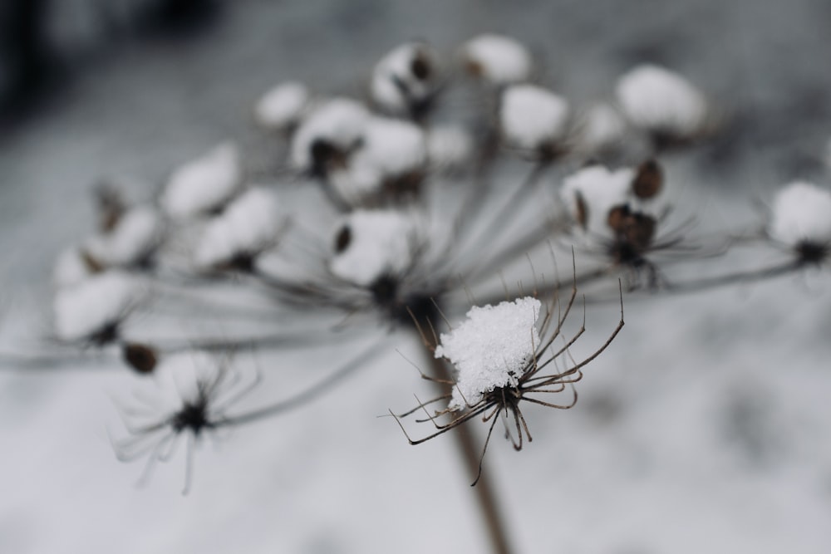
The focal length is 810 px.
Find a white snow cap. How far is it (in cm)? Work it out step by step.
Pixel: (490, 348)
Edge pixels: (448, 407), (535, 298)
Apparent size = √((535 - 448)² + (407 - 298)²) = 139 px
True size ≈ 1.6 cm
Distance from the camera = focal length · true size / apparent size = 810 · 1.6 / 139 = 9.3 cm
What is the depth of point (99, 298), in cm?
13.9
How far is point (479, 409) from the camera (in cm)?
9.6
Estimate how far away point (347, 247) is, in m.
0.13
